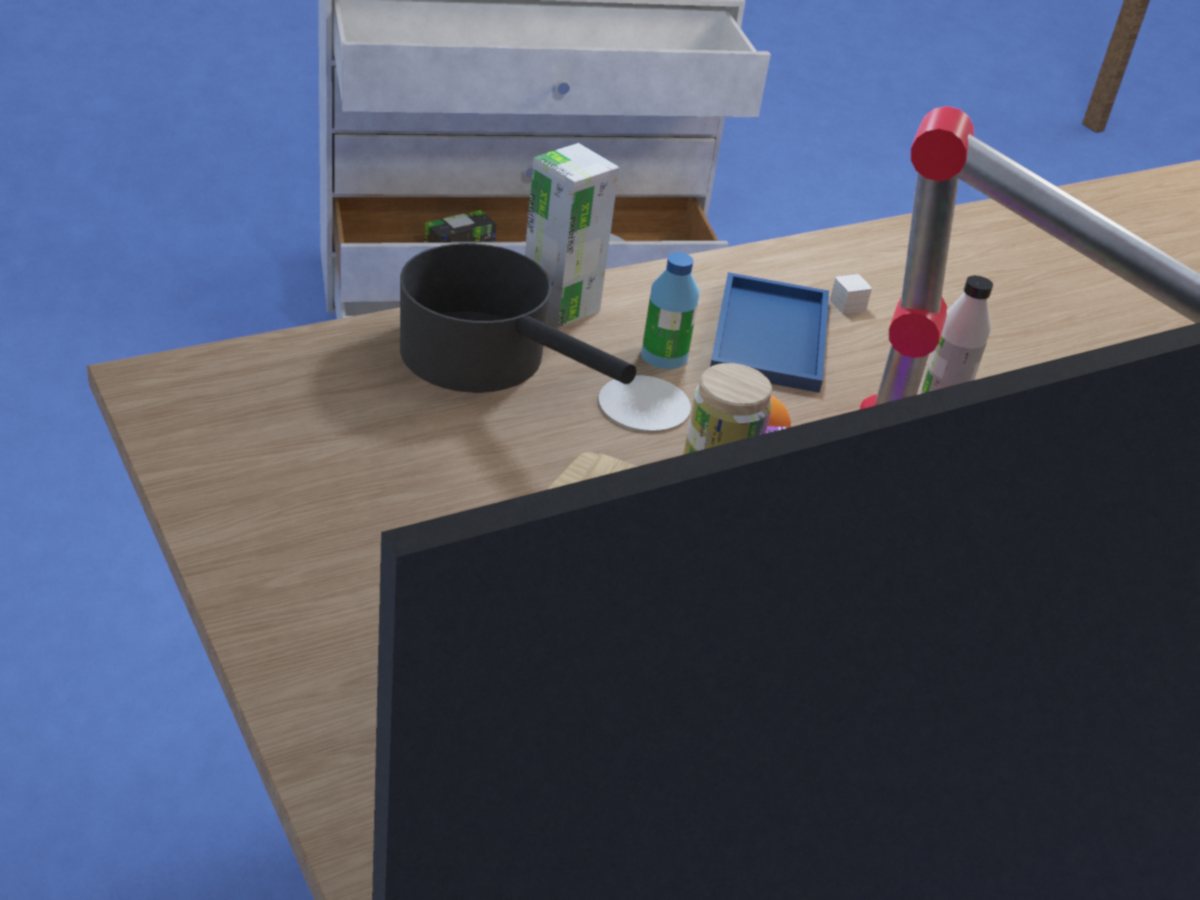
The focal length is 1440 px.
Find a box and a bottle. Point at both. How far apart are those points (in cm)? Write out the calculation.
Box: pixel (571, 228), depth ≈ 164.6 cm
Bottle: pixel (671, 314), depth ≈ 163.9 cm
Gap in the image plane ≈ 15.1 cm
Depth gap = 164.6 − 163.9 = 0.7 cm
Total distance = √(gap in the image plane² + depth gap²) = √(15.1² + 0.7²) = 15.1 cm
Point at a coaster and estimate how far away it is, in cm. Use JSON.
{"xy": [645, 404], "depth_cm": 161.6}
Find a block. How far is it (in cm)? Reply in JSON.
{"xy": [850, 294], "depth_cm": 181.0}
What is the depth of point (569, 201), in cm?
162.6
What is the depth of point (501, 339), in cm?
156.7
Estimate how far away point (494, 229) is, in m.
3.113
